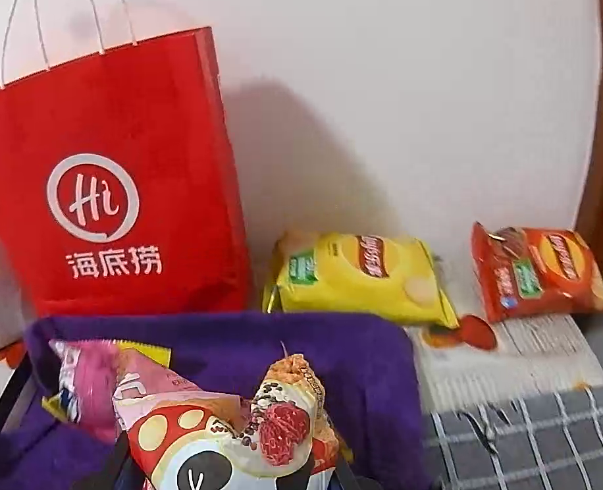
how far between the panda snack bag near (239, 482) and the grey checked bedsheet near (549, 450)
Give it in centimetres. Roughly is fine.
around 31 cm
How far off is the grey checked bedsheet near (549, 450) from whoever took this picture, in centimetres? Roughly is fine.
around 26 cm
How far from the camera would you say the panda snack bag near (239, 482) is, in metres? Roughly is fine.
around 0.07 m
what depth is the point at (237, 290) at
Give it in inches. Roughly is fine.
around 14 in
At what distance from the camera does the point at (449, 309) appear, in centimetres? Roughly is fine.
around 38 cm
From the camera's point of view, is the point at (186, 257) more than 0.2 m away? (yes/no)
yes
